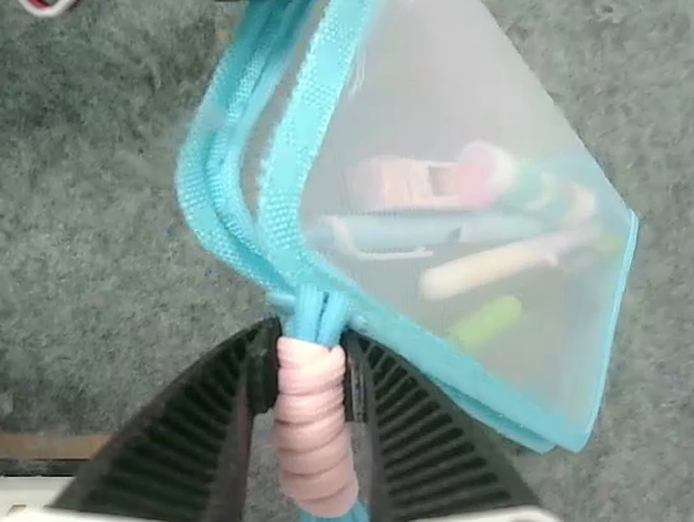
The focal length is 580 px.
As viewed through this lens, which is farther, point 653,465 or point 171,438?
point 653,465

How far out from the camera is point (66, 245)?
0.237 metres

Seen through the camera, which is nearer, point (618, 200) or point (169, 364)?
point (169, 364)

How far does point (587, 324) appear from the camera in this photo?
0.297 metres

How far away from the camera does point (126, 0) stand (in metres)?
0.240

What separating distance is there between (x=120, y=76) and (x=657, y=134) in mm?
272

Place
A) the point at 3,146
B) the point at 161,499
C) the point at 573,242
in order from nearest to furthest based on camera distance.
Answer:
the point at 161,499
the point at 3,146
the point at 573,242

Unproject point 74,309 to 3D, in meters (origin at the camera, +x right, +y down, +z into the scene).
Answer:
(-0.111, 0.020, 0.238)

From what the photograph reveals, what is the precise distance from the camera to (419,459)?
93mm

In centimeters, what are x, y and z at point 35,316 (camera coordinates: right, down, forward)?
(-12.5, 2.2, 23.5)

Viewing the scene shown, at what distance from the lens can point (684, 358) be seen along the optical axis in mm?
315

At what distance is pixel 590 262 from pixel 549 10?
0.130 metres

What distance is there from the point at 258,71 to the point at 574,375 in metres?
0.219

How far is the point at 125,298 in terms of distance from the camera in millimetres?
243

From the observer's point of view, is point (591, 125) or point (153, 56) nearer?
point (153, 56)

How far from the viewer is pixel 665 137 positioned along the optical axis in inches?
12.40

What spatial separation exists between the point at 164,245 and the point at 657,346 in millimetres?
256

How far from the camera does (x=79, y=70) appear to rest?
23.7cm

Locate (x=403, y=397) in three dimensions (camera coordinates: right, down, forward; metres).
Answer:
(0.011, 0.026, 0.109)

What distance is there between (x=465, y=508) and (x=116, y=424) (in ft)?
0.650

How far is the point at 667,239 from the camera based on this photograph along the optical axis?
312mm

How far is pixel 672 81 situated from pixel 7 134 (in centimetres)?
33.0

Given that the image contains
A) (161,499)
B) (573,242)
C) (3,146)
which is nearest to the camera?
(161,499)
